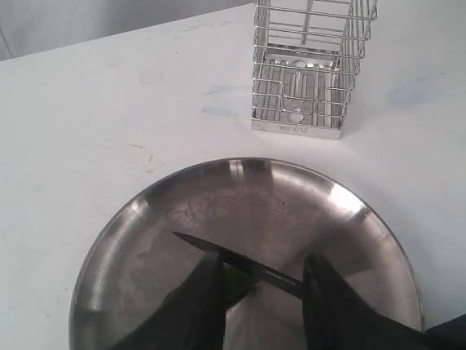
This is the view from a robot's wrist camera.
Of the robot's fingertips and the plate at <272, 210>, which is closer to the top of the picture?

the plate at <272, 210>

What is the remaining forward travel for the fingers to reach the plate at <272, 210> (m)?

about 0.234 meters

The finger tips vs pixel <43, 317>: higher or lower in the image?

higher

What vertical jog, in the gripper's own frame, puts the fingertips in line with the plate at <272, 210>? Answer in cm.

down 9.0 centimeters

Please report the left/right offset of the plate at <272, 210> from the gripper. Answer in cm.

right 1.0 centimeters

